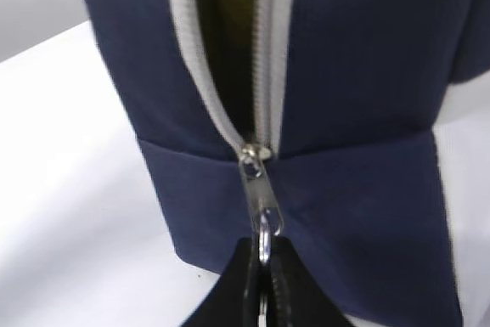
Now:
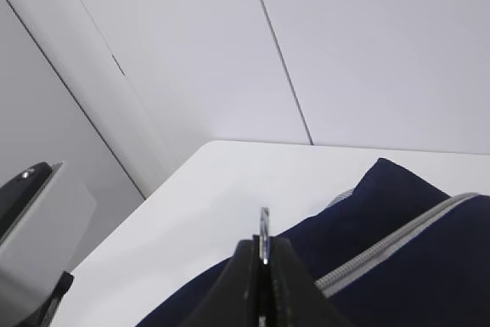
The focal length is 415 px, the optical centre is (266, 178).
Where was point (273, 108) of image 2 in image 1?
out of view
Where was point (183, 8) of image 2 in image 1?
out of view
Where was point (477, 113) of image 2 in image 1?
out of view
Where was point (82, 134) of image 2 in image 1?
out of view
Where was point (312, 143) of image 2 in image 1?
out of view
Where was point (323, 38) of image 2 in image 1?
out of view
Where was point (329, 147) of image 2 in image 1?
out of view
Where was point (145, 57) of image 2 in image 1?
out of view
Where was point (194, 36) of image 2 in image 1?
out of view
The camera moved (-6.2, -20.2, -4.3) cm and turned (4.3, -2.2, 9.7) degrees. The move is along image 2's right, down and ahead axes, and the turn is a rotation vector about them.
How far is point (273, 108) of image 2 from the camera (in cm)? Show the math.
In image 1: out of view, so can't triangulate
Estimated depth ~ 70.9 cm
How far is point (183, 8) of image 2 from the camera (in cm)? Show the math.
In image 1: out of view, so can't triangulate
Estimated depth ~ 67.3 cm
